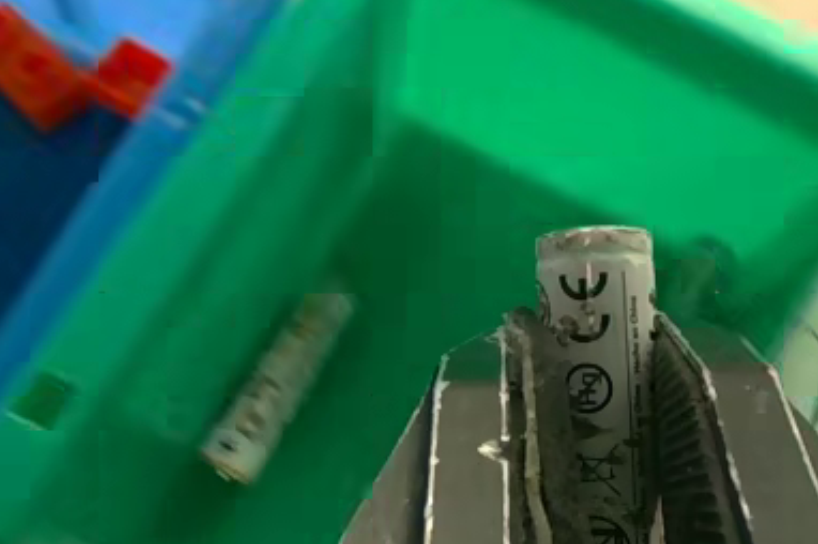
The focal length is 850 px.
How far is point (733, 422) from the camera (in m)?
0.069
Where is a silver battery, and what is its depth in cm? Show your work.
Pixel: (240, 442)
Endpoints: (223, 473), (332, 292)
Size in the image = √((332 - 223)² + (473 - 292)²) = 211 px
Actual size ≈ 4.7 cm
Depth = focal length · actual size / size in the image = 850 · 4.7 / 211 = 18.9 cm
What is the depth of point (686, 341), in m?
0.084
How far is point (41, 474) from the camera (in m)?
0.114
